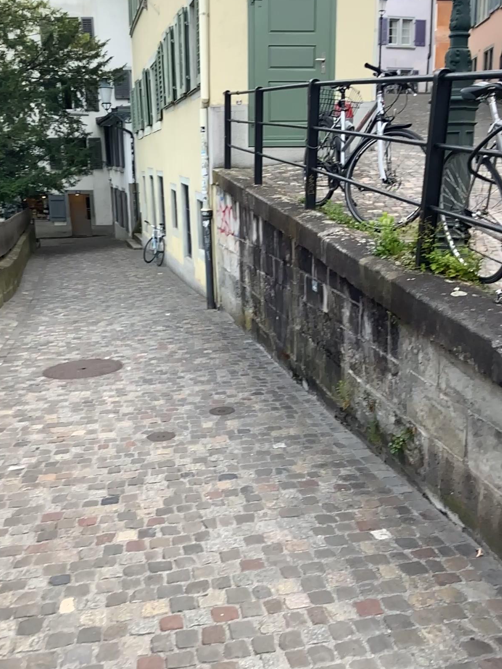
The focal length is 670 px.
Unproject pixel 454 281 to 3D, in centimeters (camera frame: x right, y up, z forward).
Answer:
(98, 26, 324)

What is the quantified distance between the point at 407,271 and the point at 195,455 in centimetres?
166

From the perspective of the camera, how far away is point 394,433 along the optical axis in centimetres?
378

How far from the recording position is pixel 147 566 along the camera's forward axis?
2882 mm

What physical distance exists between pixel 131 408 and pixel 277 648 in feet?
9.50

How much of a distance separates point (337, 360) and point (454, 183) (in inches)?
61.7

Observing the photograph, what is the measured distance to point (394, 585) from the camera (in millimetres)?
2666

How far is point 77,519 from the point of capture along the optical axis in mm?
3336

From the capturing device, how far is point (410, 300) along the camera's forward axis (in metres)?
3.28

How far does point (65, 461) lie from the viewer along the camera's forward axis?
406 cm

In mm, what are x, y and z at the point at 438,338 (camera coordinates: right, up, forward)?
(860, -18, 3082)

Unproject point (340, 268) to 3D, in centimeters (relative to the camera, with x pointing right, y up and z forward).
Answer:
(55, 40, 411)

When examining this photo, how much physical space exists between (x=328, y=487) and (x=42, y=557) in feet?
4.78

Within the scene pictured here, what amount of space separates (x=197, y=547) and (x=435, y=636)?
110 cm

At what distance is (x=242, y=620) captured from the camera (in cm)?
249

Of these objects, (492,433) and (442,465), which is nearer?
(492,433)

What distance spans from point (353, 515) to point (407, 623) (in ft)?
2.77

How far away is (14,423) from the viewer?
4.80 metres

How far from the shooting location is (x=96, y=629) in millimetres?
2476
